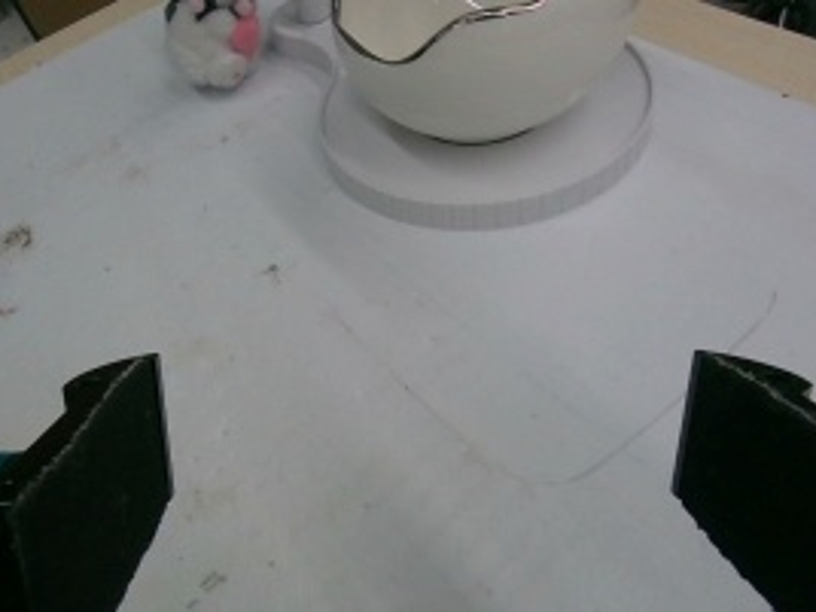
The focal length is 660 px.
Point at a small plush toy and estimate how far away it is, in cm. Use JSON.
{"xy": [217, 35], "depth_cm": 37.0}
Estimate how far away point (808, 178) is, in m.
0.286
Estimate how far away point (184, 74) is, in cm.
39.0
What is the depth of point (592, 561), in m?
0.209
